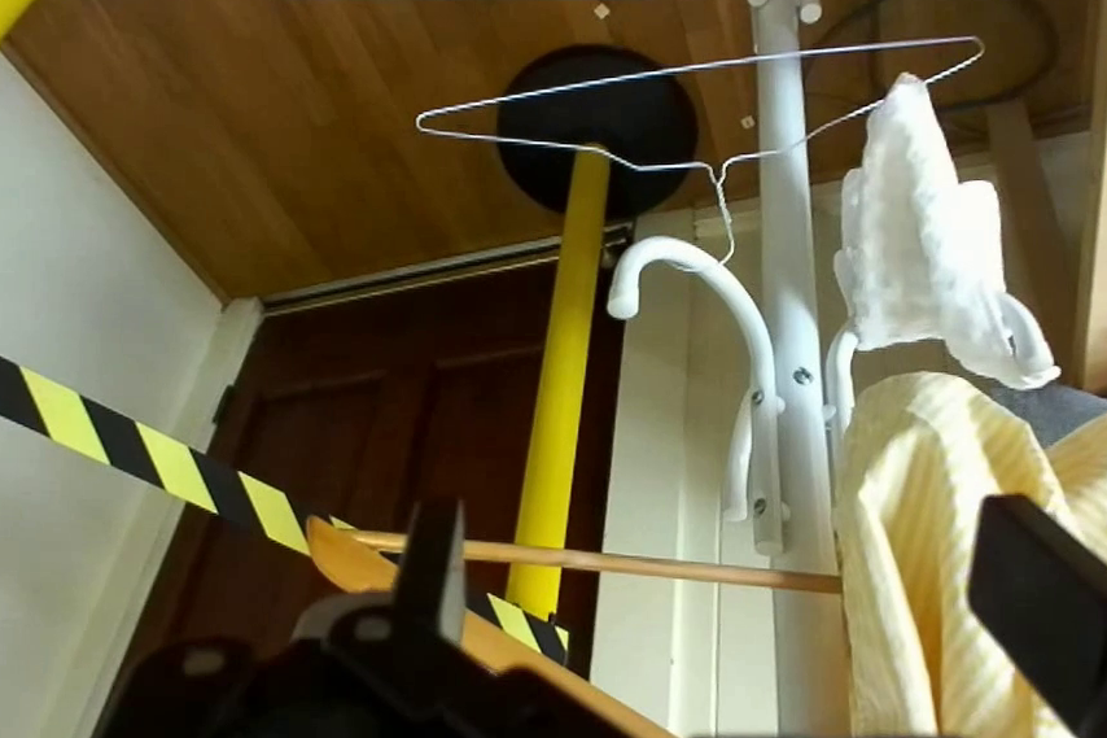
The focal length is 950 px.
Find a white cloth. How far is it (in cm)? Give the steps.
Position in the image: (913, 239)
Edge pixels: (837, 279), (999, 221)
Size in pixels = sqrt((999 - 837)^2 + (279 - 221)^2) = 172 px
Real size: about 11.3 cm
Distance = focal length * real size / size in pixels = 950 * 11.3 / 172 = 62.4 cm
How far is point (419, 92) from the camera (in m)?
1.627
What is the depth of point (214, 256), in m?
2.011
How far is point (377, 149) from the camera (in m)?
1.737
